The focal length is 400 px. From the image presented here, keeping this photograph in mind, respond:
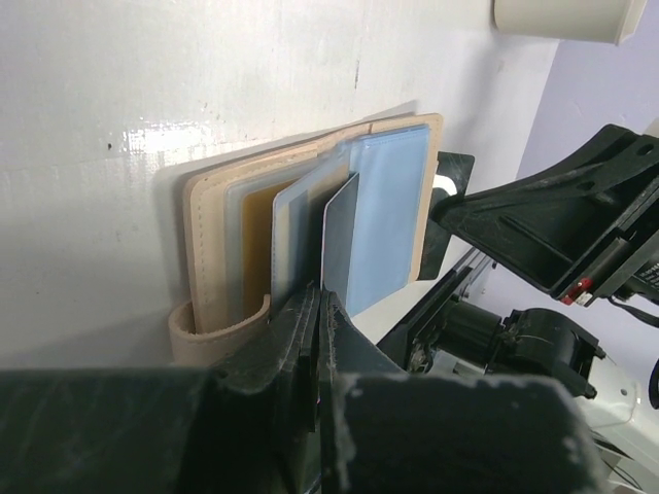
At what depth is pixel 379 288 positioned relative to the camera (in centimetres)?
21.4

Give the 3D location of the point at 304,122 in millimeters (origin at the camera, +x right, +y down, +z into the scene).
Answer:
(-11, -45, 143)

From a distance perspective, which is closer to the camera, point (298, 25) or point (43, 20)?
point (43, 20)

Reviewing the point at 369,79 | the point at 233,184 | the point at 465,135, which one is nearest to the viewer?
the point at 233,184

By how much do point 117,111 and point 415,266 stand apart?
179mm

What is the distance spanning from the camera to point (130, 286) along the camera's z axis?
105 mm

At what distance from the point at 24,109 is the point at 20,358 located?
2.09 inches

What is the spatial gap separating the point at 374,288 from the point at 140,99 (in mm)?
147

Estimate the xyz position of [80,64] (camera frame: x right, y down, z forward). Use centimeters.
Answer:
(-5.0, -3.7, 7.9)

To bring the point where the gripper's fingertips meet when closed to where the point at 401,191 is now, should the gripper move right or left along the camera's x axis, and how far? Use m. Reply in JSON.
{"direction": "right", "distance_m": 0.037}

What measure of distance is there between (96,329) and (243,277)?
0.045 m

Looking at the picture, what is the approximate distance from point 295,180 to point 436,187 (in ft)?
0.420

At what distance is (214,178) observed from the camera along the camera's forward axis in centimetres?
11.2

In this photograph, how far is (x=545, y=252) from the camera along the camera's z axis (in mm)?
245

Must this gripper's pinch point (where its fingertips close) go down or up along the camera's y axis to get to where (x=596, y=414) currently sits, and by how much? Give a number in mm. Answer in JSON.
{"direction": "down", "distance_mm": 136}

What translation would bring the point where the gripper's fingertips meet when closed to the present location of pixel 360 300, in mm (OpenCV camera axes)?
(18, 9, 55)

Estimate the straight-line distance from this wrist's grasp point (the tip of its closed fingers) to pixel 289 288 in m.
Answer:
0.017

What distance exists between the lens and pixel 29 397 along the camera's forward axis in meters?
0.033

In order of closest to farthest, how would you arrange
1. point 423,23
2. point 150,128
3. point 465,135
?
1. point 150,128
2. point 423,23
3. point 465,135

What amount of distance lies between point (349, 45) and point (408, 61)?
0.054 meters

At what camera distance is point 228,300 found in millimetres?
131

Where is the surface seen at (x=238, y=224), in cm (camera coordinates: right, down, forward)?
(-2.9, -0.8, 12.3)

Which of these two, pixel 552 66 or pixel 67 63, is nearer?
pixel 67 63

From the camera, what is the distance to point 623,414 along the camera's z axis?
14.49 inches

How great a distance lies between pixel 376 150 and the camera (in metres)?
0.172

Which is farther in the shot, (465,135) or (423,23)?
(465,135)

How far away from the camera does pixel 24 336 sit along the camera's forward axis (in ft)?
0.285
